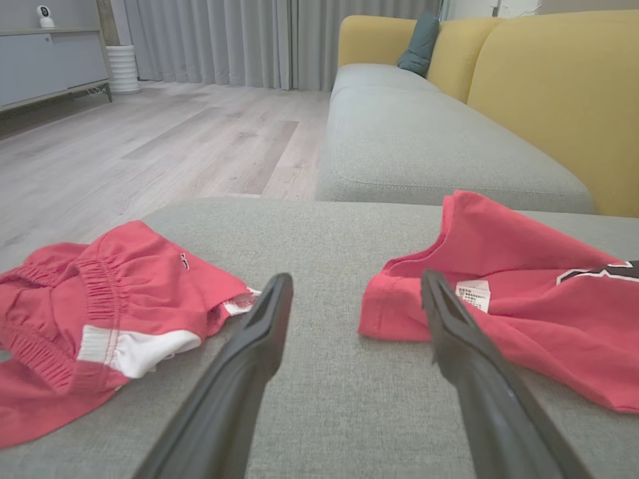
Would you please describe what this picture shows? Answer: Two dark gripper fingers reach over a grey cushioned surface with red clothing on the left and right, in a room with a yellow and grey sofa, a wooden floor and grey curtains.
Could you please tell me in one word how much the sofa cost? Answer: Unknown
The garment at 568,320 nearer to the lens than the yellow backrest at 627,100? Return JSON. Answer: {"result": true}
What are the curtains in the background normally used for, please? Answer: Covering a window
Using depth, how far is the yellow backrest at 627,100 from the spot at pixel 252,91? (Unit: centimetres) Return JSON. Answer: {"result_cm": 329.5}
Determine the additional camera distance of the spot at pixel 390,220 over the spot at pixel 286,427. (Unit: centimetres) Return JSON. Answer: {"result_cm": 21.1}
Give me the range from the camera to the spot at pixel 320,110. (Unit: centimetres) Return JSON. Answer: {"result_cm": 273.2}
